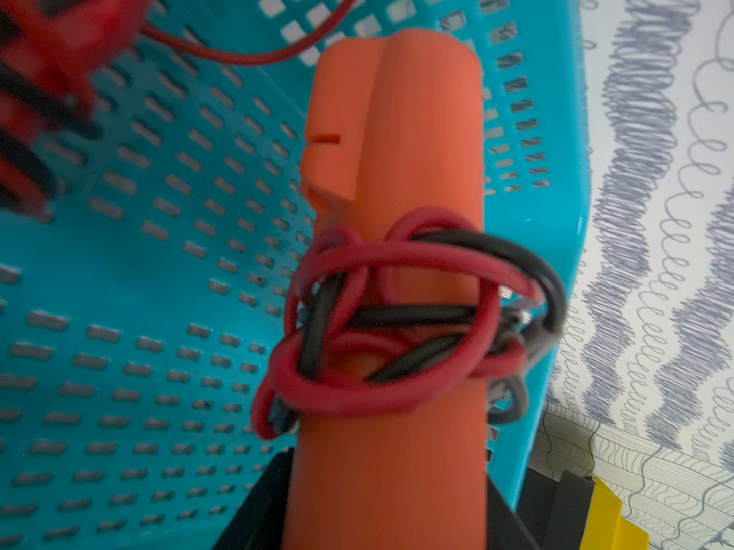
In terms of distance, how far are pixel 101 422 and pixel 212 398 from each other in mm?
39

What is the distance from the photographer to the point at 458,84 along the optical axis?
7.8cm

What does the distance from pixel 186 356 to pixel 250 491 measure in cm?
7.4

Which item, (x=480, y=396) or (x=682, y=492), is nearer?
(x=480, y=396)

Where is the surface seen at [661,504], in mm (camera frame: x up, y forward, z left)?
(-290, 455, -397)

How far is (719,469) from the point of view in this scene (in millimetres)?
334

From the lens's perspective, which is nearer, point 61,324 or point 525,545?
point 525,545

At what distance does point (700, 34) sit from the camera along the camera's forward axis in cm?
14.3

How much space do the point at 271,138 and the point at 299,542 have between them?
5.31 inches

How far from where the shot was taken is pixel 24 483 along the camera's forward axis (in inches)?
4.16

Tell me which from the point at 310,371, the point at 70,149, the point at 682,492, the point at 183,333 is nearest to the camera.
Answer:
the point at 310,371

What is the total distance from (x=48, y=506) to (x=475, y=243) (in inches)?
5.94

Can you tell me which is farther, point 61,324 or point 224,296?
point 224,296

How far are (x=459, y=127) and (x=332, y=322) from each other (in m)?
0.049

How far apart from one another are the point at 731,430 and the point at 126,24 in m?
0.456

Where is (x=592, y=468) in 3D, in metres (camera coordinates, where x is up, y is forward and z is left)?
(-0.262, 0.491, -0.326)

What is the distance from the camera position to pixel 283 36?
0.423 feet

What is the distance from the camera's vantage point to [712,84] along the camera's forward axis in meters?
0.152

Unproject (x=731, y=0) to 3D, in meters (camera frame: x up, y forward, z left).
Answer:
(0.100, 0.133, -0.143)

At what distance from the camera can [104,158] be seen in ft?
0.353

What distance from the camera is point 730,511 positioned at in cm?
37.6

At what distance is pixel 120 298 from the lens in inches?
4.62

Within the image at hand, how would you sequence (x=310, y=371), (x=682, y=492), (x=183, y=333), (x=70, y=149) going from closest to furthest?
(x=310, y=371) < (x=70, y=149) < (x=183, y=333) < (x=682, y=492)
